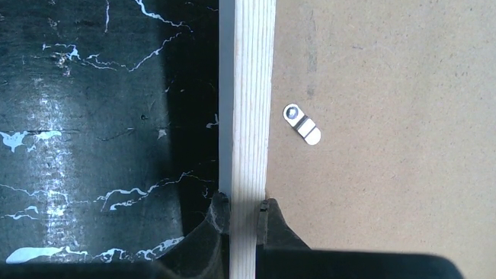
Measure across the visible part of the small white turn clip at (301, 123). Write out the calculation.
Physical size ≈ 2.8 cm
Opposite edges: (286, 106), (318, 141)
Size in the image = √((318 − 286)² + (141 − 106)²) = 47 px
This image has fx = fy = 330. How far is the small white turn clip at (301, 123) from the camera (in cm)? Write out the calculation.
Depth = focal length × physical size / size in the image = 330 × 2.8 / 47 = 19.7 cm
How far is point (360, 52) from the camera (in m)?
0.182
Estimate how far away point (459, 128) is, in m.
0.220
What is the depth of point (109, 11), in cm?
17.5
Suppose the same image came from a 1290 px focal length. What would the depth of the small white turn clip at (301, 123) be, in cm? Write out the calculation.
Depth = focal length × physical size / size in the image = 1290 × 2.8 / 47 = 76.9 cm
